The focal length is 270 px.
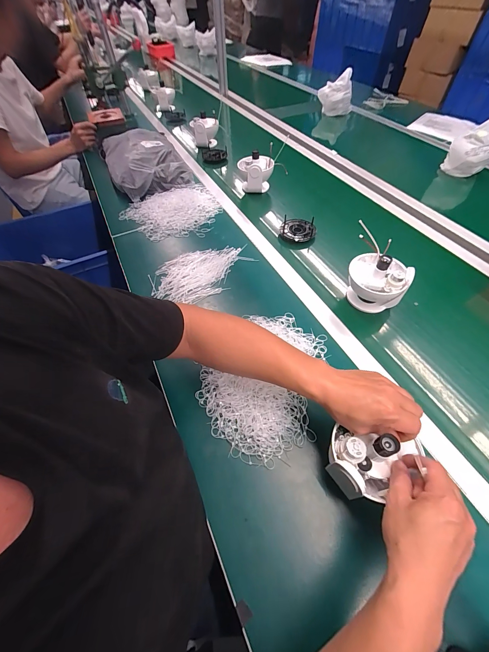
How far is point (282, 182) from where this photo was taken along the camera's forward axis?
89.4 centimetres

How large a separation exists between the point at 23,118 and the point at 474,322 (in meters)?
1.660

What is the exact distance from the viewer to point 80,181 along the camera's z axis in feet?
4.350

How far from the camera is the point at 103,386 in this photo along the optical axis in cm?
26.8

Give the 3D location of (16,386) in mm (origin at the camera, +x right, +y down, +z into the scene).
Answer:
(-169, 44, 197)

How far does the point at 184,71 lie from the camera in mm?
1891

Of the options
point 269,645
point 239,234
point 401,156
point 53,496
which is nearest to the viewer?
point 53,496

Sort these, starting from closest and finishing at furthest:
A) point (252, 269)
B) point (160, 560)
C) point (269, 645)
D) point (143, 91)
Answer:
point (160, 560) < point (269, 645) < point (252, 269) < point (143, 91)

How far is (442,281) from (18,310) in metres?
0.889

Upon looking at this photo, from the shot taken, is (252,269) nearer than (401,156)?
Yes

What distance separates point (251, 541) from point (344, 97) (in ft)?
5.485

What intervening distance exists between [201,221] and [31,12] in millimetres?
1415

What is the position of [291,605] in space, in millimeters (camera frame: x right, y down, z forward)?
(57, 338, 323)

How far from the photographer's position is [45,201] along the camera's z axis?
1.198 m

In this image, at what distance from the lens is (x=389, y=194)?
0.891 meters

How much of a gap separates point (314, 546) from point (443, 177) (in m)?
1.218

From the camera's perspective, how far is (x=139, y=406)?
13.09 inches

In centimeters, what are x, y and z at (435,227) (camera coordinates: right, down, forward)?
(55.9, -28.8, 78.0)

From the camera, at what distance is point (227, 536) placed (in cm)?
36.2

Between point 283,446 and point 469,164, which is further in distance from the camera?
point 469,164

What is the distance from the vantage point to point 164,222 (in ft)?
2.562

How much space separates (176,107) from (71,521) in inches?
68.31

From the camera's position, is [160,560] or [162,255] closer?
[160,560]
